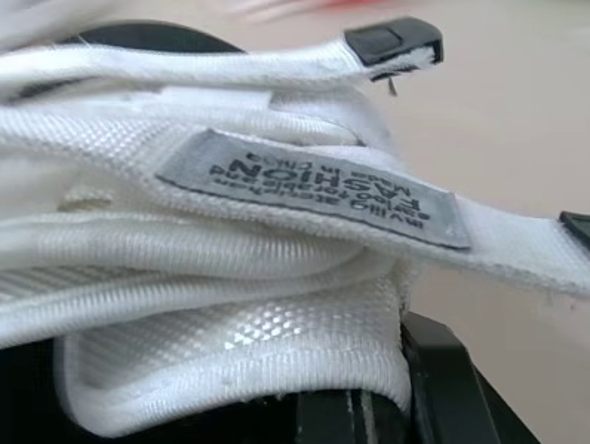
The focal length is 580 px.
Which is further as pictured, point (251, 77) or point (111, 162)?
point (251, 77)

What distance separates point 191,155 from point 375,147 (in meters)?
0.037

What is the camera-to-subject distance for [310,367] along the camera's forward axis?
0.206ft

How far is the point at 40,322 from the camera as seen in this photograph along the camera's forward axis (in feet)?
0.224

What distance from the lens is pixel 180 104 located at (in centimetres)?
9.7

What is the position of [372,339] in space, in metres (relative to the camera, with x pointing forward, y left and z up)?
(0.067, -0.009, -0.014)

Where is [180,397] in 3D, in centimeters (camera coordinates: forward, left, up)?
(6.5, 1.3, -2.0)

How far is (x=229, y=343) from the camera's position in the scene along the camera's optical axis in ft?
0.220

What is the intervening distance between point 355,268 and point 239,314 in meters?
0.015

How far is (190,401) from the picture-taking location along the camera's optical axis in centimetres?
6.5

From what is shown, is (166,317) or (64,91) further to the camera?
(64,91)

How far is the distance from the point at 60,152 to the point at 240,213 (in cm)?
2.3

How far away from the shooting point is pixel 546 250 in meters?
0.077

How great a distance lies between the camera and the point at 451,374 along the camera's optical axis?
0.216 ft

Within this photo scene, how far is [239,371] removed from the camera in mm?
64

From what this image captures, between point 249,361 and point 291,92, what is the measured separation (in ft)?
0.192

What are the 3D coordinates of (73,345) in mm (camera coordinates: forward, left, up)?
(71, 28, -15)

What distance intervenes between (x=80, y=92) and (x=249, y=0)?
330mm

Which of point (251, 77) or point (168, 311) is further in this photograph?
point (251, 77)

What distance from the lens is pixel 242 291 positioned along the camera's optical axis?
0.068 meters
